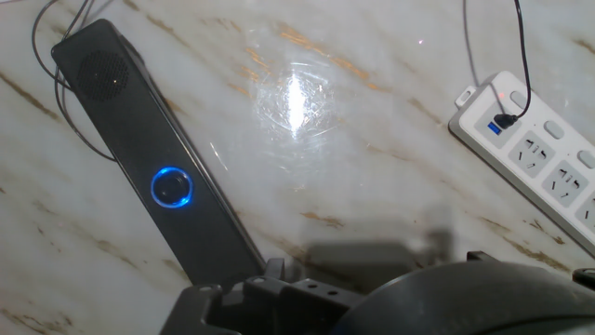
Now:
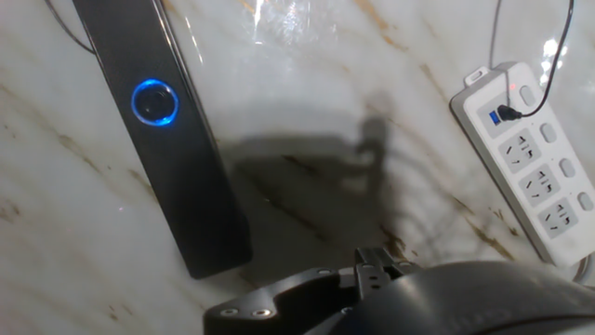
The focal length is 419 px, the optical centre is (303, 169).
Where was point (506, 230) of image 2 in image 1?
[550, 240]
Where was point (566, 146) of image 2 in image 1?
[578, 138]
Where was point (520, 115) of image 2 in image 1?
[515, 118]
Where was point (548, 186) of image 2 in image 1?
[574, 182]
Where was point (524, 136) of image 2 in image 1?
[531, 138]
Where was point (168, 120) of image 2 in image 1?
[186, 200]
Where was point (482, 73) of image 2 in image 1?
[471, 92]
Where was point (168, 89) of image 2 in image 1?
[182, 173]
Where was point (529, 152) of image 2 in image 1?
[541, 152]
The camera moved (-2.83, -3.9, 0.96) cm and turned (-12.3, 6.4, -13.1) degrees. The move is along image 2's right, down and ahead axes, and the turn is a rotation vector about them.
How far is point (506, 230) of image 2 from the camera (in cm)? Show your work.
Same point in image 1: (550, 240)
Lens distortion: small
With the camera's turn undone = (550, 240) rotated by (12.3, -6.4, 13.1) degrees = (475, 193)
Shift in y = 193 - 230 = -37 px
Pixels from centre = 193 - 169 = 24 px
Depth = (focal length * move down - pixels from centre * move ahead) / shift = (419 * (-3.9) - 24 * 0.96) / (-37) = (-1634.1 - 23.04) / (-37) = -1657.14 / (-37) = 44.8 cm
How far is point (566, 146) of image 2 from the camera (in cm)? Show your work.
Same point in image 1: (578, 138)
Lens distortion: small
With the camera's turn undone = (578, 138) rotated by (12.3, -6.4, 13.1) degrees = (531, 107)
Shift in y = 107 - 146 = -39 px
Pixels from centre = 107 - 169 = -62 px
Depth = (focal length * move down - pixels from centre * move ahead) / shift = (419 * (-3.9) - (-62) * 0.96) / (-39) = (-1634.1 - (-59.52)) / (-39) = -1574.58 / (-39) = 40.4 cm
